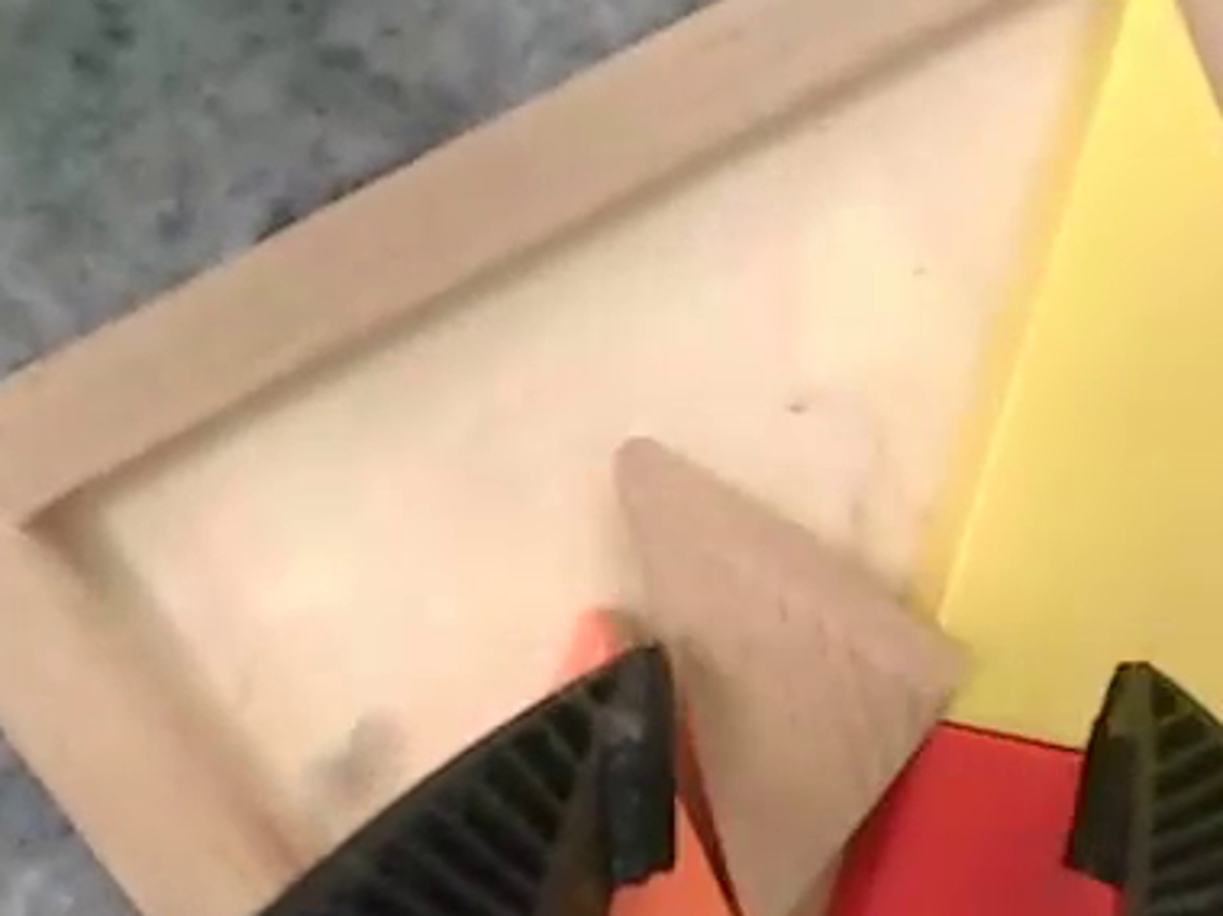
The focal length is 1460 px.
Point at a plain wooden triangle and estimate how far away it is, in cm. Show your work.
Position in the image: (779, 649)
Opposite edges: (693, 737), (939, 632)
Span in the image = √((939 - 693)² + (737 - 632)²) = 267 px
True span ≈ 2.6 cm
Depth = focal length × true span / span in the image = 1460 × 2.6 / 267 = 14.2 cm
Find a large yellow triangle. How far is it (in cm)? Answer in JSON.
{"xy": [1185, 501], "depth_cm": 15.0}
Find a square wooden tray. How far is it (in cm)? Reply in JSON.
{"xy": [540, 182], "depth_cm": 12.9}
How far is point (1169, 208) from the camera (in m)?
0.145
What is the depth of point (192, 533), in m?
0.129
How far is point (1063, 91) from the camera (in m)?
0.141
